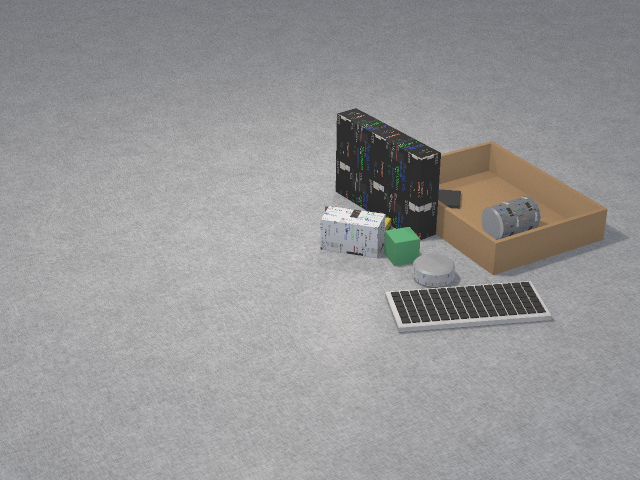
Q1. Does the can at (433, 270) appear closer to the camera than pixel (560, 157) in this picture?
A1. Yes

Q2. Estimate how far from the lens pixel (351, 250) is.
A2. 2.57 meters

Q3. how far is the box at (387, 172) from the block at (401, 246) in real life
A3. 0.20 meters

